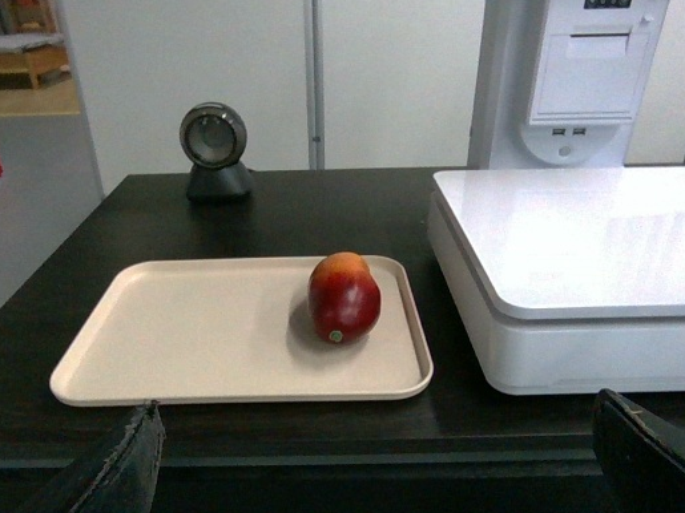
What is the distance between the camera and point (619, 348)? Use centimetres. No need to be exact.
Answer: 37
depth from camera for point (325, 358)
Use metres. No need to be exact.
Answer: 0.45
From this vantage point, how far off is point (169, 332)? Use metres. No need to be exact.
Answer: 0.48
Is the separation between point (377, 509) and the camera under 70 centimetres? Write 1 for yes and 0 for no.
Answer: 1
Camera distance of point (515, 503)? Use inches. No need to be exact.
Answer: 15
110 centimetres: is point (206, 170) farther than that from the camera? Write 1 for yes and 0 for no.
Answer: 0
